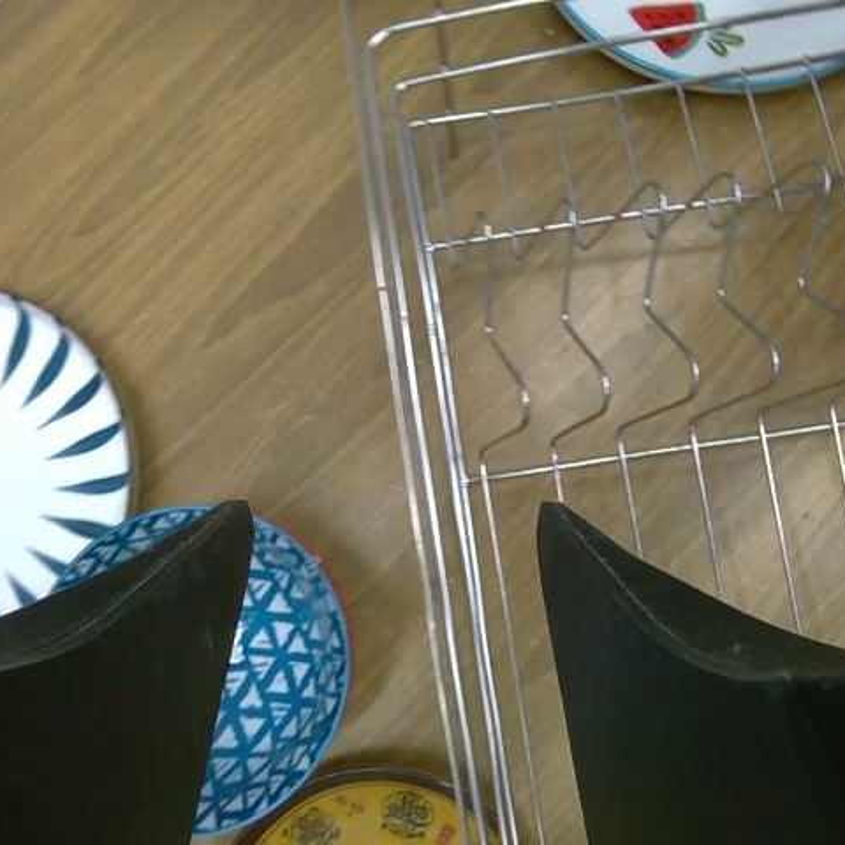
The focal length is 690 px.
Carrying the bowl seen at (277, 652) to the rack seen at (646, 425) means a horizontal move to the right in the frame.
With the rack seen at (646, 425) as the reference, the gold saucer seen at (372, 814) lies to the left in the picture.
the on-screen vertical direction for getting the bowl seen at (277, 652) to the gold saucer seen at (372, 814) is down
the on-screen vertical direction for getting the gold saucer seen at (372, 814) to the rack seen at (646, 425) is up
